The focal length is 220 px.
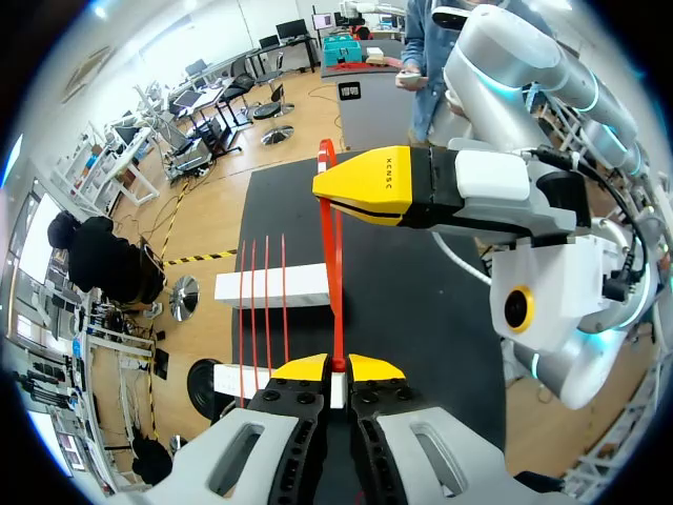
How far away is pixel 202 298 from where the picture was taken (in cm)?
143.2

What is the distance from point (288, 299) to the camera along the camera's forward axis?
18.16 inches

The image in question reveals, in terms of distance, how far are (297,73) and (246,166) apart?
2.960m

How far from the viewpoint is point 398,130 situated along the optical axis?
1.597 meters

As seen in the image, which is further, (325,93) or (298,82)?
(298,82)

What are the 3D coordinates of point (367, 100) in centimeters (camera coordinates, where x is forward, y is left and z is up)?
(134.7, -19.3, 119.6)

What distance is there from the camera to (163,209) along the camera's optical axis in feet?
6.414

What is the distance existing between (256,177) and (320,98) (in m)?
2.537

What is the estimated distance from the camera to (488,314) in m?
0.468

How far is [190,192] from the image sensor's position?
1978mm

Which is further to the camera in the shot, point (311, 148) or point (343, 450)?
point (311, 148)

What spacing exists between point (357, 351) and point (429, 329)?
0.581 ft

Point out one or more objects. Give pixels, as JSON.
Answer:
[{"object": "red strap", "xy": [334, 276]}]

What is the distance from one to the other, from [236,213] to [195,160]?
43.04 inches

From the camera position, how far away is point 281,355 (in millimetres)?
492

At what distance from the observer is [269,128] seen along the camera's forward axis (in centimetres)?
224.9

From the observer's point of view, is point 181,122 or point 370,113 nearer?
point 370,113

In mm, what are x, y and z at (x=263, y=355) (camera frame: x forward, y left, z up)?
(493, 194, -235)
